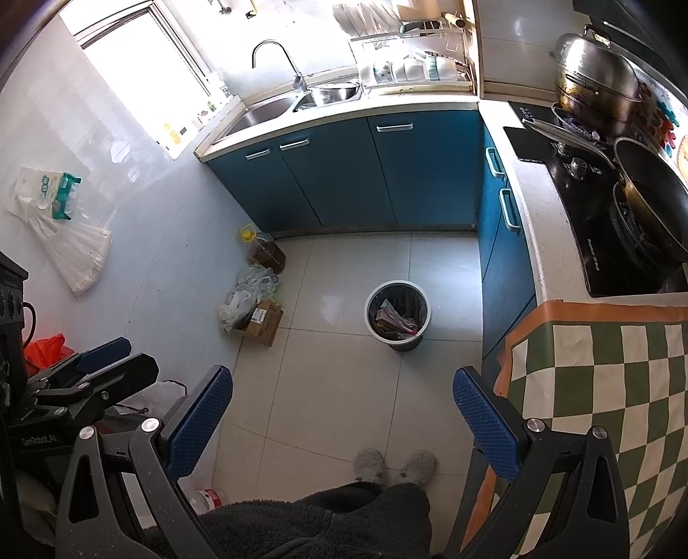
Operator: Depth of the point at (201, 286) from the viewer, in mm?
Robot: 1137 mm
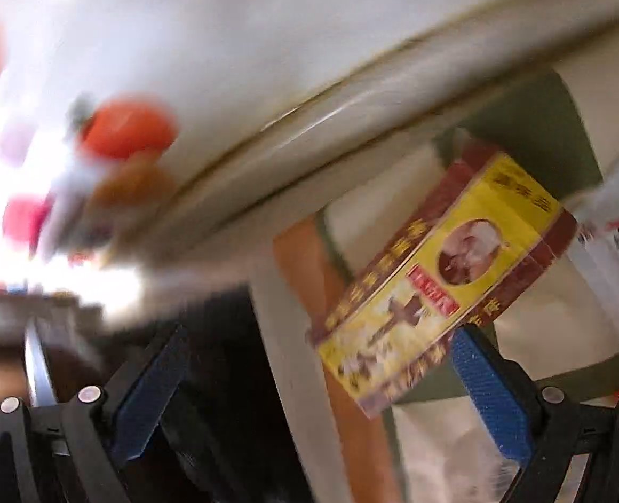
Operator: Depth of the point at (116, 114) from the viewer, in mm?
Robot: 138 mm
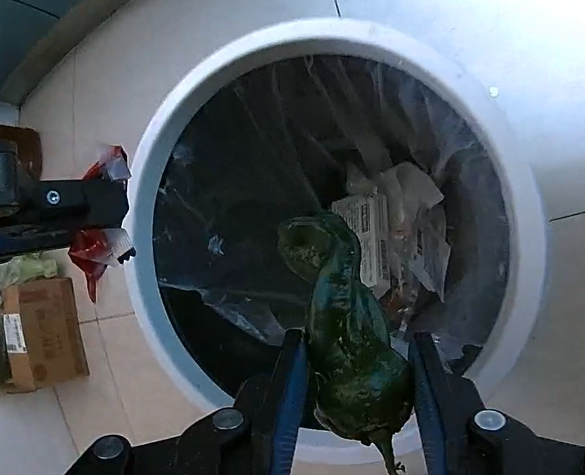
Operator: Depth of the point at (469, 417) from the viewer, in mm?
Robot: 74 mm
